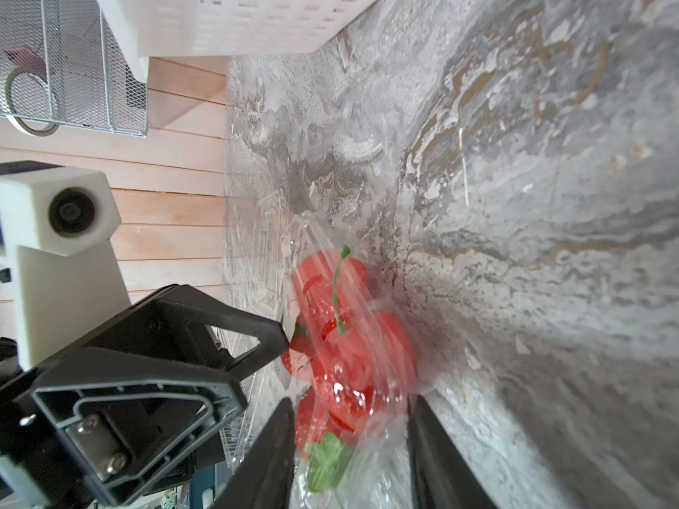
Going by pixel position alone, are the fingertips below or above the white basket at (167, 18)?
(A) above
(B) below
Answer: B
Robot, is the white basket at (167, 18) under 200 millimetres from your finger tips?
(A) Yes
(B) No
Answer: A
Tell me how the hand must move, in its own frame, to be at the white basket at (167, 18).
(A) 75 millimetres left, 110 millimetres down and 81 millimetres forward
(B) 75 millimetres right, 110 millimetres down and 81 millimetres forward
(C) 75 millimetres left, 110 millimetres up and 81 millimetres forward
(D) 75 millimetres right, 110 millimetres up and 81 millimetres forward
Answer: C
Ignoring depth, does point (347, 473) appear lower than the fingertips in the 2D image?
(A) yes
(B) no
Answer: A
